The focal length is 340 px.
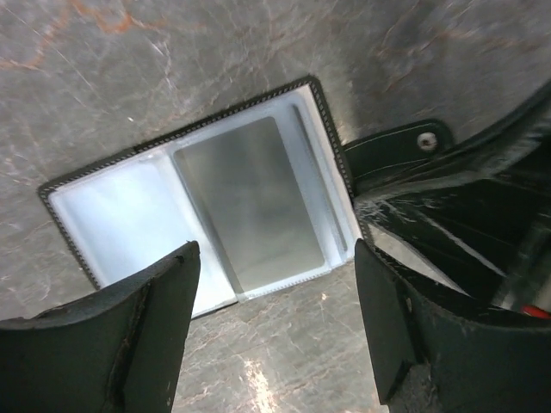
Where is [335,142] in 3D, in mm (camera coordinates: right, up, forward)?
(29, 35, 182)

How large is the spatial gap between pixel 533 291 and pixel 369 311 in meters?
0.06

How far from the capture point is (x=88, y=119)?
0.17m

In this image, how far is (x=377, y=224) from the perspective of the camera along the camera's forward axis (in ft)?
0.58

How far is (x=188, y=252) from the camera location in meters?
0.13

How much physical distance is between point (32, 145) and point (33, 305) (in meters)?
0.10

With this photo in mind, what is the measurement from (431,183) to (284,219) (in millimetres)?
85

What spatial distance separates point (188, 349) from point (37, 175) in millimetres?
134

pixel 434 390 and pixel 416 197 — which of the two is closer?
pixel 434 390

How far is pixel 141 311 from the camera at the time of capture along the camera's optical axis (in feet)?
0.28

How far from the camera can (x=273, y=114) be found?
0.581 ft

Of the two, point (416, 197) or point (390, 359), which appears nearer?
point (390, 359)

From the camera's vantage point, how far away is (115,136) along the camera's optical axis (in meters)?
0.18

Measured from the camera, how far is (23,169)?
7.01 inches

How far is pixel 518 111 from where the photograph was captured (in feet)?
0.40

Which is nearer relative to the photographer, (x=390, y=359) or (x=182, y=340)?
(x=390, y=359)

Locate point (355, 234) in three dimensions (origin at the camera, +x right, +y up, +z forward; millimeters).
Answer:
(43, -16, 194)

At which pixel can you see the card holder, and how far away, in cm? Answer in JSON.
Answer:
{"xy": [112, 215], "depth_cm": 18.6}
